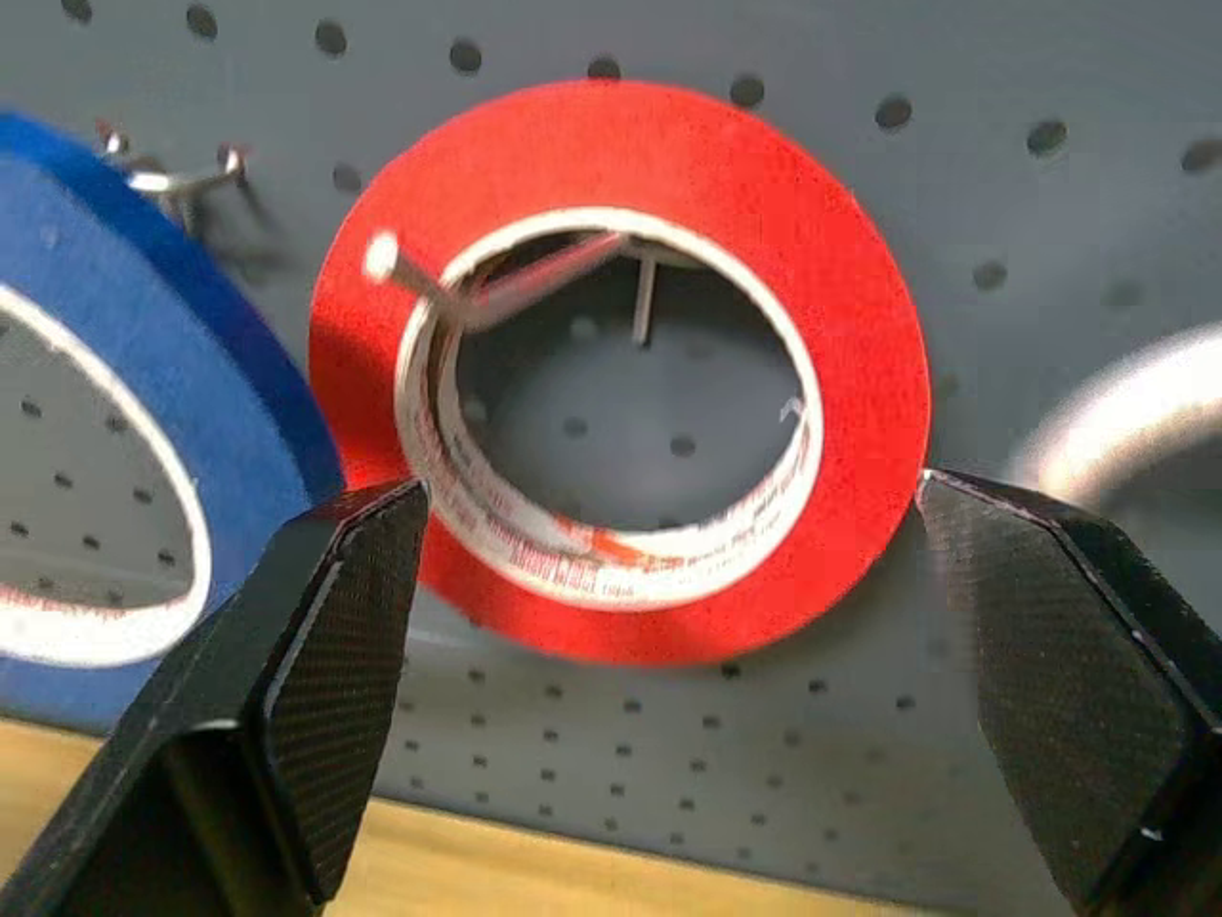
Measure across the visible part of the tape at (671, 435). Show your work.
Actual span ≈ 12.6 cm
Endpoints: (445, 125), (808, 622)
Span in pixels = √((808 - 445)² + (622 - 125)²) = 615 px
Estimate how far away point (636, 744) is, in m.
0.250
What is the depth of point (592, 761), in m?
0.260
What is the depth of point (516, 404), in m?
0.172
